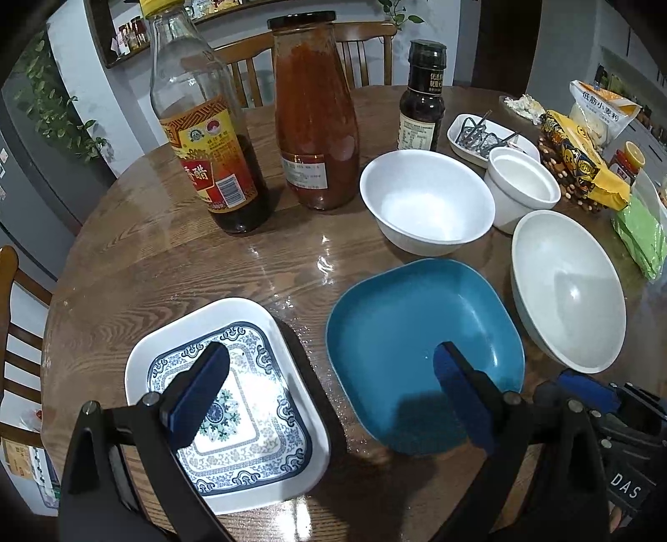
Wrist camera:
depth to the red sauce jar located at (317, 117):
0.165 m
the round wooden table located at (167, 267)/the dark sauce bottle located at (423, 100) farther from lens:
The round wooden table
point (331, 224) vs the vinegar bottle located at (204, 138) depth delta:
0.095 m
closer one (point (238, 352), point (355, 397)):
Point (355, 397)
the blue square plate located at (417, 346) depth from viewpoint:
0.171 m
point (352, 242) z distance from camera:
0.228 m
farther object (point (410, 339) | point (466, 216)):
Point (466, 216)
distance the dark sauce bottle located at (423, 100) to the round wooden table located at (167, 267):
0.304 m
